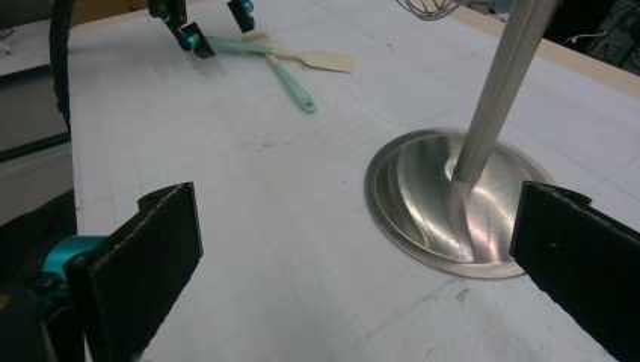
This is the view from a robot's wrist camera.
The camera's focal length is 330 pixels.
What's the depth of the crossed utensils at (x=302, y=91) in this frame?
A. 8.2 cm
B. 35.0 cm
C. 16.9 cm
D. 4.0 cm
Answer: B
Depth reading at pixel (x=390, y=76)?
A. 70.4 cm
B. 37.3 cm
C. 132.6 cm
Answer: B
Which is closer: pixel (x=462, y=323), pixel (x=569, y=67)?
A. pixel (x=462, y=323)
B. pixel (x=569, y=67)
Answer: A
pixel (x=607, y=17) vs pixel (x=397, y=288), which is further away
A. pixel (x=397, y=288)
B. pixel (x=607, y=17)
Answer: B
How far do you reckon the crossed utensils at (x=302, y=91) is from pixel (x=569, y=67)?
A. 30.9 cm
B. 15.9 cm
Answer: A
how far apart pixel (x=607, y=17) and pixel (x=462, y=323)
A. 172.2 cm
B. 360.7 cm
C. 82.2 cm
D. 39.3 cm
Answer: A
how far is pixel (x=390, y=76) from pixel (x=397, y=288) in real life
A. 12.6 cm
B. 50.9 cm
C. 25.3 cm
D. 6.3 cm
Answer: C
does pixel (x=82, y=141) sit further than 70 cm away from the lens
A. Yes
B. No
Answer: B
